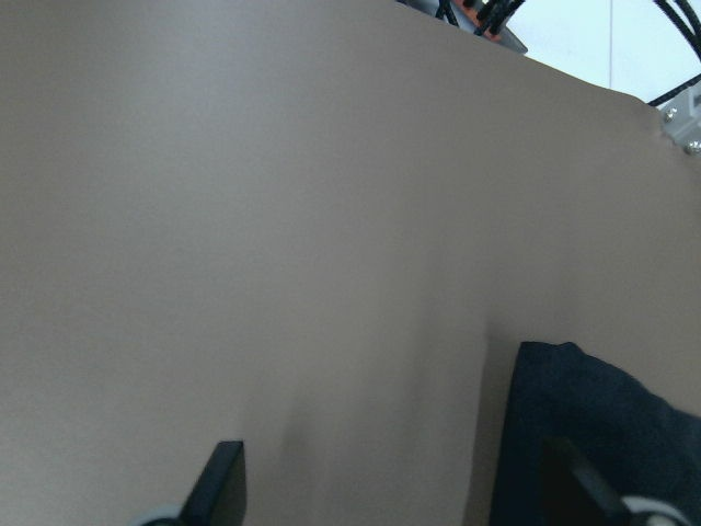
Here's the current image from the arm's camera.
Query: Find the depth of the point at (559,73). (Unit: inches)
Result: The point at (559,73) is at a depth of 12.9 inches.
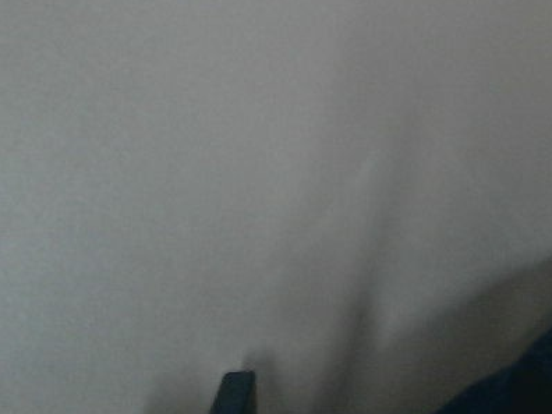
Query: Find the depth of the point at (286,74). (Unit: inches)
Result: The point at (286,74) is at a depth of 7.2 inches.
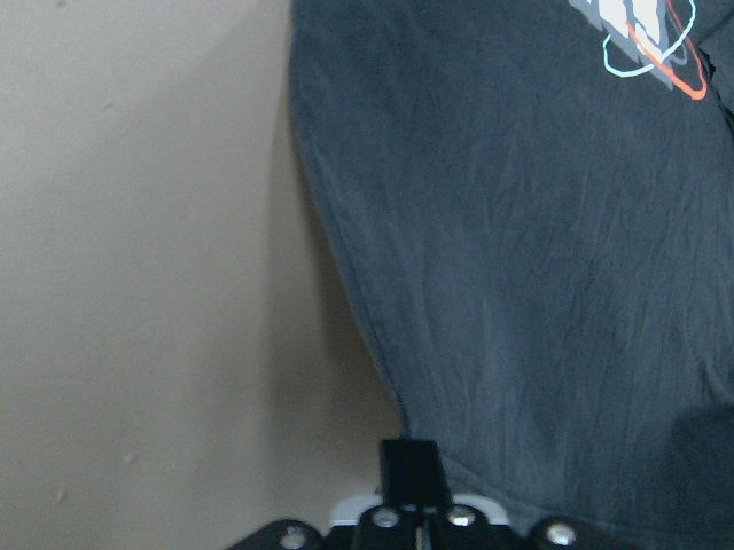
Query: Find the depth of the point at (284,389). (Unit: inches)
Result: The point at (284,389) is at a depth of 10.3 inches.
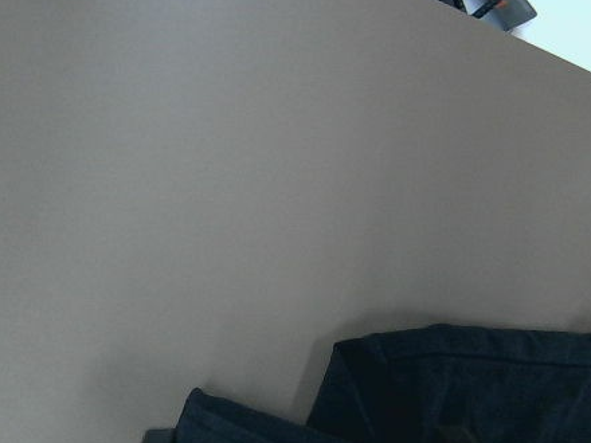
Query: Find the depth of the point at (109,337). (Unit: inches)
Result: The point at (109,337) is at a depth of 10.0 inches.
